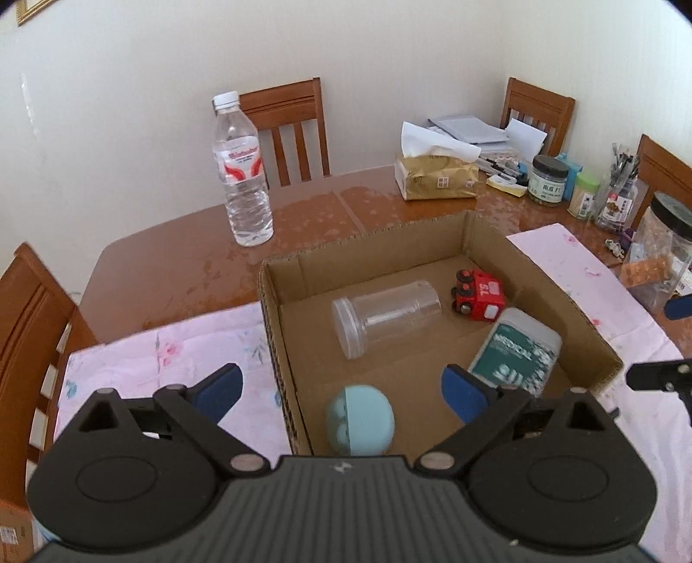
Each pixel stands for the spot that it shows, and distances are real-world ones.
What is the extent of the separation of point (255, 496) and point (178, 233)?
0.56m

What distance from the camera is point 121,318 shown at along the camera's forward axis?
37.3 centimetres

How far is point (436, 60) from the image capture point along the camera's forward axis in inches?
41.89

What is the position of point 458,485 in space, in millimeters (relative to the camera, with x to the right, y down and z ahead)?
(23, 38, 52)

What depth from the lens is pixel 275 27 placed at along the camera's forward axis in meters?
0.83

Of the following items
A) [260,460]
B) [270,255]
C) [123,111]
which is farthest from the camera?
[123,111]

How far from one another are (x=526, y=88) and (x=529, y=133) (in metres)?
0.23

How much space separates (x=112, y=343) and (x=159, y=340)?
3.11 inches

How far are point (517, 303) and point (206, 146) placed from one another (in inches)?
44.95

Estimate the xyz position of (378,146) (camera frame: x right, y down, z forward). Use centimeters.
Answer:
(15.4, -61.1, 126.1)

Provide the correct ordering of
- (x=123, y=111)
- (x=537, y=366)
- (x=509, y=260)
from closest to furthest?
(x=537, y=366) → (x=509, y=260) → (x=123, y=111)

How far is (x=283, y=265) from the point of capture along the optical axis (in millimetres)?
318

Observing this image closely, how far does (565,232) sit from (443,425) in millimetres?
397

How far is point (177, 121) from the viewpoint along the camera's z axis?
93.3cm

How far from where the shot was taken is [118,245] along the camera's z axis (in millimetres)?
516

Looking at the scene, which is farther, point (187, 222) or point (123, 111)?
point (123, 111)

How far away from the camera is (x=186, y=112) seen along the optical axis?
92.5 cm

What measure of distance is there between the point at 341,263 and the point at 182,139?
1014 millimetres

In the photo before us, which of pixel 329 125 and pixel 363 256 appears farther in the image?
pixel 329 125

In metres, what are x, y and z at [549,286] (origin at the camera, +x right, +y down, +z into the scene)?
(0.193, -0.004, 0.254)

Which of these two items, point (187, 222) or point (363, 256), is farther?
point (187, 222)

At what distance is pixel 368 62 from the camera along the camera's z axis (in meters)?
1.01

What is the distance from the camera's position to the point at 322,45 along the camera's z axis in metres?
0.92
